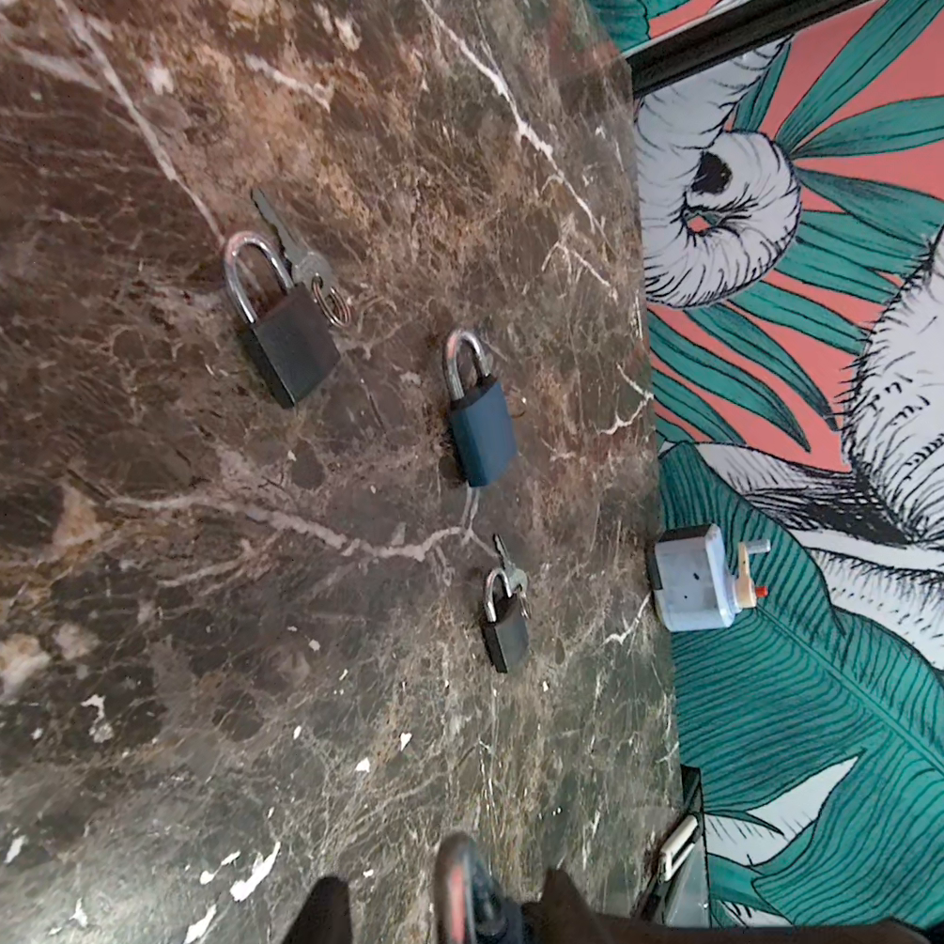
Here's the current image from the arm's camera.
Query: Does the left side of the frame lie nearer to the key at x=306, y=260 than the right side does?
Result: yes
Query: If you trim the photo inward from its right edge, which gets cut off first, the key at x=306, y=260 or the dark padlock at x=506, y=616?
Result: the dark padlock
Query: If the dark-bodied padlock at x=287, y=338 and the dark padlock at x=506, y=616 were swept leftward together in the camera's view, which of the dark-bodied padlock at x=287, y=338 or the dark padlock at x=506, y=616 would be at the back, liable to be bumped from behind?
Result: the dark padlock
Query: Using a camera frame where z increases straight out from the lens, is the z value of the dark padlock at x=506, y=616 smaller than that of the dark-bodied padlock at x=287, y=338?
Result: no
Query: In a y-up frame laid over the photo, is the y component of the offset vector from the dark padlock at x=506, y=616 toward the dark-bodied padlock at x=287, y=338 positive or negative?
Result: positive
